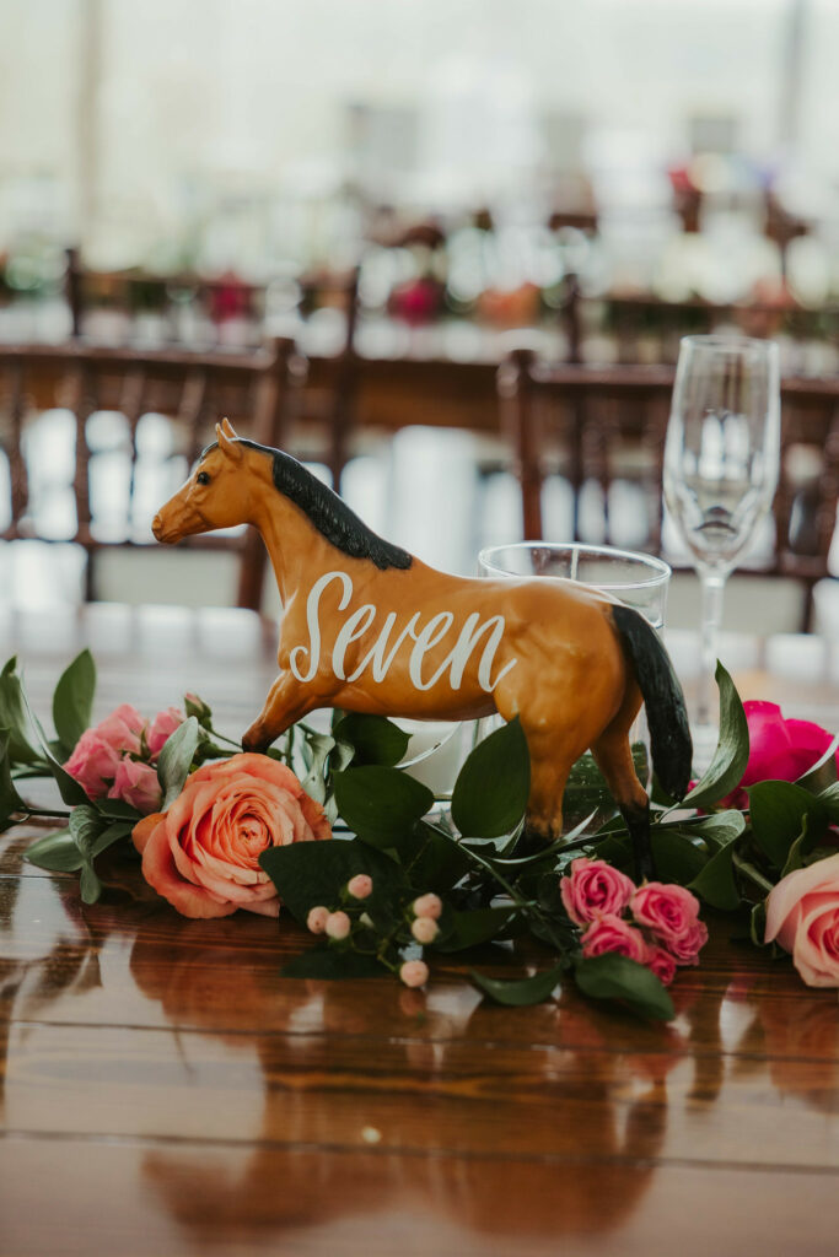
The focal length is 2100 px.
sensor-to-horse mane at <327, 511> distance (mm) = 978
the toy horse figurine at <439, 638> depth (mm) = 952
distance the horse tail at <659, 699> to the blush pink rose at <226, 835> (mm) = 205
distance camera to the blush pink rose at <226, 835> (mm) = 953
Euclidean distance the spot at <54, 926> to the toy horse figurine at <439, 638> (mm) = 221
camera range to the horse tail at <659, 699> (mm) = 938
